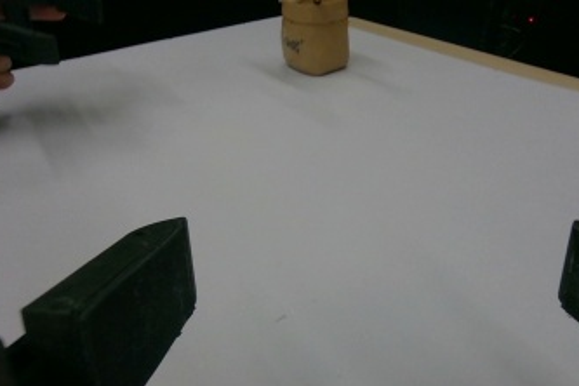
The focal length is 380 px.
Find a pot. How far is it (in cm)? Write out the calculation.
Position in the image: (315, 35)
Opposite edges: (282, 38), (348, 38)
Size in the image = 348 - 282 = 66 px
Real size ≈ 7.6 cm
Depth = focal length × real size / size in the image = 380 × 7.6 / 66 = 43.8 cm
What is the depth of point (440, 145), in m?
0.31
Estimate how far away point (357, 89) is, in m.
0.41
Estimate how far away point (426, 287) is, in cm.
20.1
